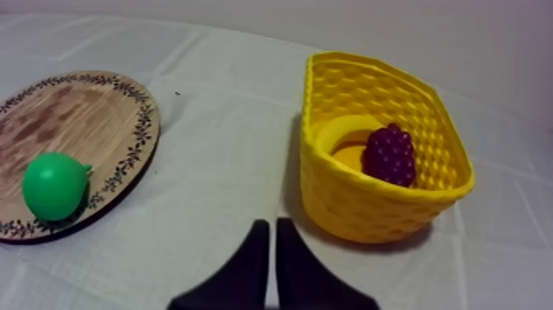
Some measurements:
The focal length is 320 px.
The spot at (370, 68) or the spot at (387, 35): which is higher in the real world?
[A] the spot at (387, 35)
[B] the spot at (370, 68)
[B]
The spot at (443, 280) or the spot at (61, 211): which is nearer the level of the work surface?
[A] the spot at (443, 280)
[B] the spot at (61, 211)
[A]
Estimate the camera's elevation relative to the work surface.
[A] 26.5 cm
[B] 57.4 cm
[A]
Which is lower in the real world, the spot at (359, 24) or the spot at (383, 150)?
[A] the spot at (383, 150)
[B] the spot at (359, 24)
[A]
